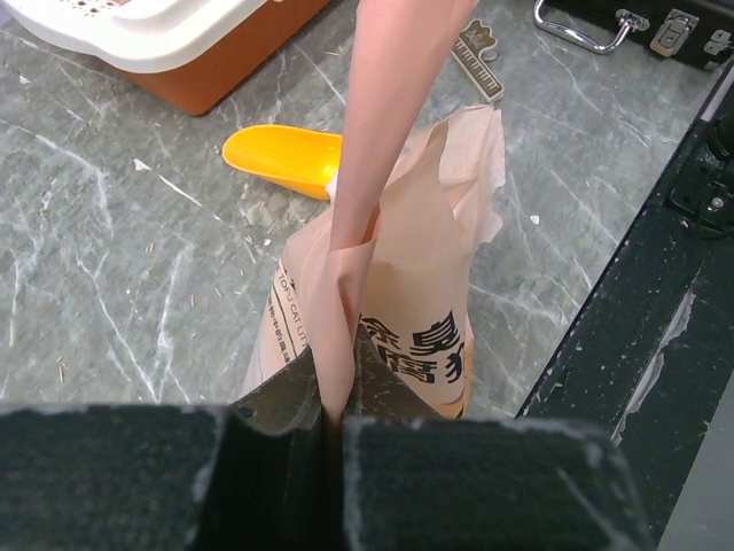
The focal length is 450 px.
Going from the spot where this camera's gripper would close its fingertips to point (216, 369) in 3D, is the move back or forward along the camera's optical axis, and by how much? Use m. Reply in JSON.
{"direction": "forward", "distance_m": 0.215}

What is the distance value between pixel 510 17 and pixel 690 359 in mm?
409

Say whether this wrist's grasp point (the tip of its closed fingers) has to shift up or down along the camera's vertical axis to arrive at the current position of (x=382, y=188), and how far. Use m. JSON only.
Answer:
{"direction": "up", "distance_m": 0.034}

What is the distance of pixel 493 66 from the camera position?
19.07 inches

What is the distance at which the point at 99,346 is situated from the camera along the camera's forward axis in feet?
1.227

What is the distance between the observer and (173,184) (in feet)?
1.427

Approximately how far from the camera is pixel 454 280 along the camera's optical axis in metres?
0.156

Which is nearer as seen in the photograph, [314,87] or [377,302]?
[377,302]

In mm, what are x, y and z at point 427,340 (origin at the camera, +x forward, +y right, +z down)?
(167, 23, 23)

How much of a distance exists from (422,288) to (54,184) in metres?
0.446

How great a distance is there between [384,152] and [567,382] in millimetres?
332

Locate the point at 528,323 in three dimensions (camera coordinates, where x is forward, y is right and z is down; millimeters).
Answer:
(371, 135, 37)

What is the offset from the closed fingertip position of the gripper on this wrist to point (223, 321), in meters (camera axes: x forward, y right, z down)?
(0.231, -0.115, 0.019)

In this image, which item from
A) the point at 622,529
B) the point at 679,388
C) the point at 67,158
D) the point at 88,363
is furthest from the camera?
the point at 67,158

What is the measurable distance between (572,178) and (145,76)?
420 millimetres

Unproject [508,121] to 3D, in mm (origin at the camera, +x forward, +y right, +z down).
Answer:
(454, 145, -160)

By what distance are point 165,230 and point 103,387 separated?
0.479ft

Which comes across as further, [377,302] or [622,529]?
[377,302]

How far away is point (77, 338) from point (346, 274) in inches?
14.90

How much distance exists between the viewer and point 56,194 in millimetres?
433

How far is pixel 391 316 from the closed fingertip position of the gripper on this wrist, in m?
0.018

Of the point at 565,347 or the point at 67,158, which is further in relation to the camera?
the point at 67,158

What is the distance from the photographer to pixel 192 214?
421 mm

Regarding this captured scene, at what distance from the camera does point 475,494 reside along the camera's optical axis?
0.030 m

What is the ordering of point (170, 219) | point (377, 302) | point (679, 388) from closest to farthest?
point (377, 302), point (679, 388), point (170, 219)

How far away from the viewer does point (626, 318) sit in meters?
0.369

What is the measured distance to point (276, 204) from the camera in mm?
422
